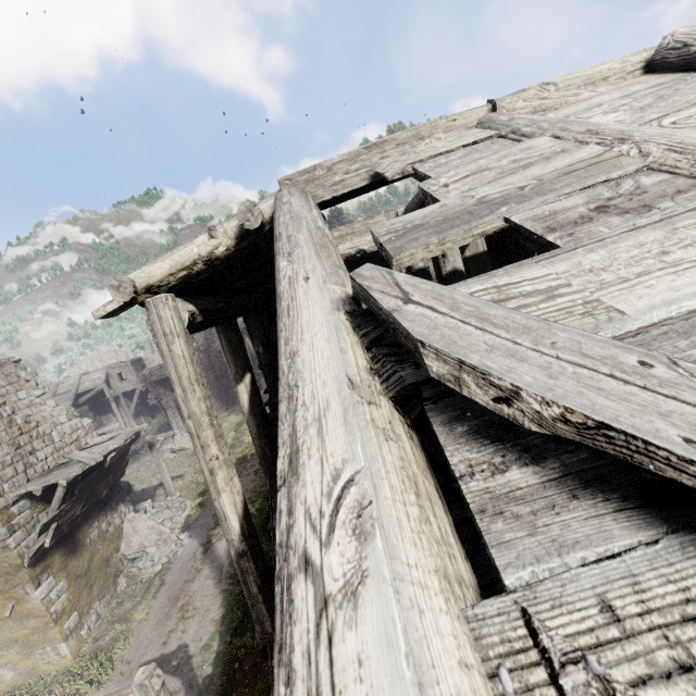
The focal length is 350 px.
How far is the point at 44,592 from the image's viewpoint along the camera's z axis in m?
12.0

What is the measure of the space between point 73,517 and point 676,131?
18814 millimetres

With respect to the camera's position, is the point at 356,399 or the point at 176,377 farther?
the point at 176,377

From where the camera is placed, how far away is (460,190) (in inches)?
109

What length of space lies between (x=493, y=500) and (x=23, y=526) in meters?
17.2

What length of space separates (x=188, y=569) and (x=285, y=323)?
17.3 m

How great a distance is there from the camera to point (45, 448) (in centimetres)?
1398

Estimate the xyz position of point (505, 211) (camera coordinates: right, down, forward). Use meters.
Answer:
(1.04, -0.90, 2.30)

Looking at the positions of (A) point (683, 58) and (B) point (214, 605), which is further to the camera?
(B) point (214, 605)

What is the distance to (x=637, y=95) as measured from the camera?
3451 mm

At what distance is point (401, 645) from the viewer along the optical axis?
0.66 m

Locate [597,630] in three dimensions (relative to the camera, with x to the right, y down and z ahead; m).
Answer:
(0.49, 0.56, 0.69)

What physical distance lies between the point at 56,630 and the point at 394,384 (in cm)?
1771

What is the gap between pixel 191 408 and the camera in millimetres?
4652

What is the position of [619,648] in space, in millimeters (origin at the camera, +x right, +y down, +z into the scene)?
(514, 570, 659)

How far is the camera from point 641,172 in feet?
7.29

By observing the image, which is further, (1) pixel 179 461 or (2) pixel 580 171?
(1) pixel 179 461

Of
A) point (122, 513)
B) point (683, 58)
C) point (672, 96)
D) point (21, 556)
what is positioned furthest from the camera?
point (122, 513)

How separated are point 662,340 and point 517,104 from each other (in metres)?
3.90

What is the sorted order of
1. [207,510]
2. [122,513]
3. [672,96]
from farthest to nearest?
1. [207,510]
2. [122,513]
3. [672,96]

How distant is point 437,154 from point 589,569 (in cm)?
383

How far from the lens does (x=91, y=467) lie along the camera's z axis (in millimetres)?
13461

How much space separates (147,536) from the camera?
17.0 m
